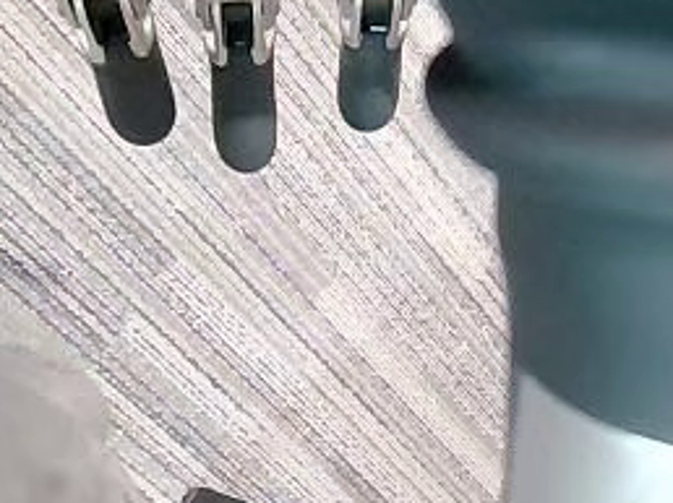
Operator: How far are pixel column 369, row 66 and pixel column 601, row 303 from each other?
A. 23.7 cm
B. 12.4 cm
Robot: B
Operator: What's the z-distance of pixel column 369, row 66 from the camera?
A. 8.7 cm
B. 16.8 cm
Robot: B
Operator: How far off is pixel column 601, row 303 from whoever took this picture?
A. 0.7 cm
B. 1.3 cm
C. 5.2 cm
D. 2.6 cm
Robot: C
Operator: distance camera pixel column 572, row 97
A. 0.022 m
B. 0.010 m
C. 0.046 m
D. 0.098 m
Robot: C
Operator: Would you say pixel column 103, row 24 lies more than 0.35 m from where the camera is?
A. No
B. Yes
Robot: A
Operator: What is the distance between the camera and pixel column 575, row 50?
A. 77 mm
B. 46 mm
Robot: B
